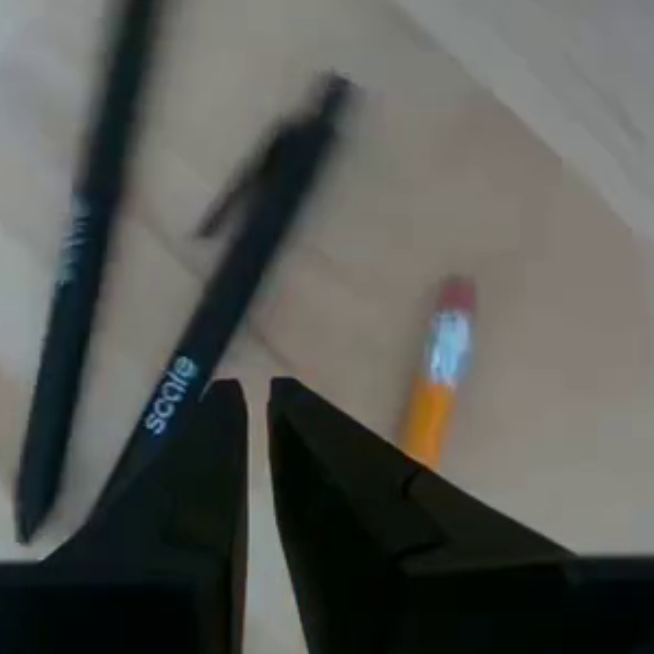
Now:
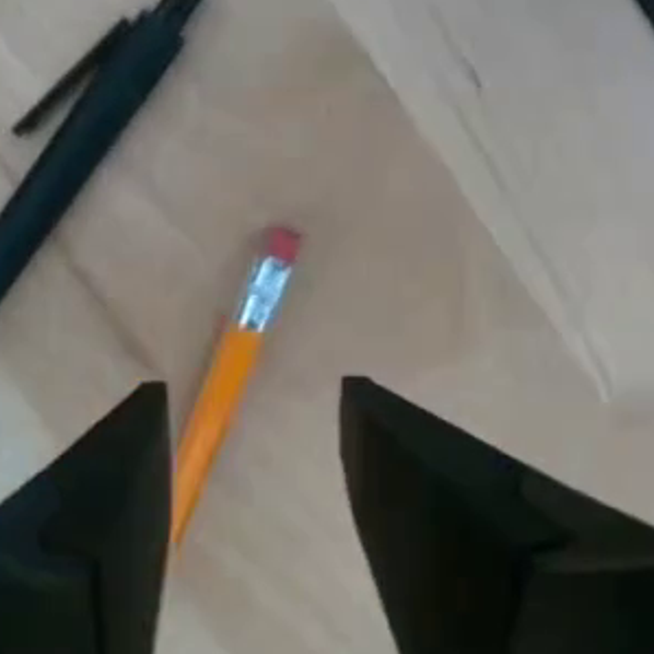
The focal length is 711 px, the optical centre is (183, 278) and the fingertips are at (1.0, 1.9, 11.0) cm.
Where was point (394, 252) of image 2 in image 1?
[574, 287]
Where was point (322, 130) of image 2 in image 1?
[483, 187]
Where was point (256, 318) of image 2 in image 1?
[444, 369]
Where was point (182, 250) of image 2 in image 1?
[367, 318]
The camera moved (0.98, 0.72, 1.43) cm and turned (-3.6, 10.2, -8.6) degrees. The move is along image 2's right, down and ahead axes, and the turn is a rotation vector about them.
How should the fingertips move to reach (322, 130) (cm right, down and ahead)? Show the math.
Same point in image 1: (483, 187)
Lens distortion: small
Corrected for the turn = (483, 187) rotated by (3.6, -10.2, 8.6) degrees = (358, 182)
Disparity in y = 182 - 130 = 52 px
Pixels from centre = 182 - 278 = -96 px
Depth = (focal length * move down - pixels from centre * move ahead) / disparity = (711 * 0.72 - (-96) * 1.43) / 52 = (511.92 - (-137.28)) / 52 = 649.2 / 52 = 12.5 cm
Right of the camera = (x - centre x) * depth / focal length = (322 - 183) * 12.5 / 711 = 2.4 cm
Down from the camera = (y - centre y) * depth / focal length = (130 - 278) * 12.5 / 711 = -2.6 cm
From the fingertips = (right, down, depth) - fingertips = (2.4, -2.6, 12.5) - (1.0, 1.9, 11.0) = (1.4, -4.5, 1.5) cm
Between the fingers? no
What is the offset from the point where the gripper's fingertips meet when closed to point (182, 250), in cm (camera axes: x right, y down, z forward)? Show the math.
Same point in image 1: (367, 318)
Lens distortion: small
Corrected for the turn = (367, 318) rotated by (3.6, -10.2, 8.6) degrees = (232, 290)
Disparity in x = 232 - 182 = 50 px
Pixels from centre = 232 - 183 = 49 px
Depth = (focal length * move right - pixels from centre * move ahead) / disparity = (711 * 0.98 - 49 * 1.43) / 50 = (696.78 - 70.07) / 50 = 626.71 / 50 = 12.5 cm
Right of the camera = (x - centre x) * depth / focal length = (182 - 183) * 12.5 / 711 = 0.0 cm
Down from the camera = (y - centre y) * depth / focal length = (250 - 278) * 12.5 / 711 = -0.5 cm
From the fingertips = (right, down, depth) - fingertips = (0.0, -0.5, 12.5) - (1.0, 1.9, 11.0) = (-1.0, -2.4, 1.5) cm
Between the fingers? no
